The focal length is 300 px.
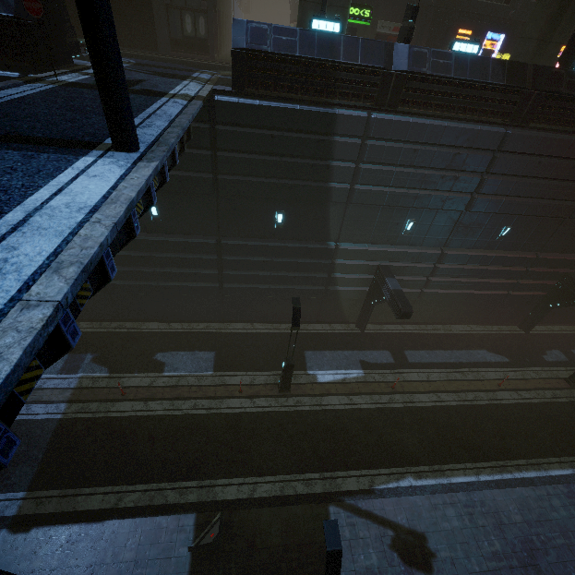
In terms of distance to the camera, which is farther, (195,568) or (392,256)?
(392,256)

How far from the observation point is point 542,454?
1410 centimetres

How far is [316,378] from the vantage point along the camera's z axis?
15992mm

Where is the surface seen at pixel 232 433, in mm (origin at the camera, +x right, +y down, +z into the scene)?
(-2508, 6638, 13366)

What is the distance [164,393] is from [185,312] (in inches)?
193

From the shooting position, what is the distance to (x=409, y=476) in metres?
12.7

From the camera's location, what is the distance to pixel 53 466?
11.7 meters

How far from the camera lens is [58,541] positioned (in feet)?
33.0

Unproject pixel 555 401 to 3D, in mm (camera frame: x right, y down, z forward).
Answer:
(15161, 6439, 16516)

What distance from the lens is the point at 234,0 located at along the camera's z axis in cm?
3707

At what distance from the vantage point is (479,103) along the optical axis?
39.3 ft

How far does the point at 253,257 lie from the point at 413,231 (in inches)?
332

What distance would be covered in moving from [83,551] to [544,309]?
1051 inches

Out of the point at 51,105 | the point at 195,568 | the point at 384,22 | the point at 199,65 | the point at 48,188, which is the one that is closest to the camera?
the point at 48,188

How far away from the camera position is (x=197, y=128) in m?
11.2

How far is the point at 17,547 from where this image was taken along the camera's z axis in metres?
9.84

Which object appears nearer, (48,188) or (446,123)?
(48,188)

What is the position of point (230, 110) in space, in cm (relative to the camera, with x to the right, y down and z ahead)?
(-209, -650, 1095)

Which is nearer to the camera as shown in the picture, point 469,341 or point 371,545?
point 371,545

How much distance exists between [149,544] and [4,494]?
19.1ft

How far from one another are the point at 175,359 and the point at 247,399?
457 centimetres

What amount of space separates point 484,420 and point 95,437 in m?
18.6

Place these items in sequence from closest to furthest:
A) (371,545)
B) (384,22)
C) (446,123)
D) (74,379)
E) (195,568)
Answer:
(195,568) < (371,545) < (446,123) < (74,379) < (384,22)
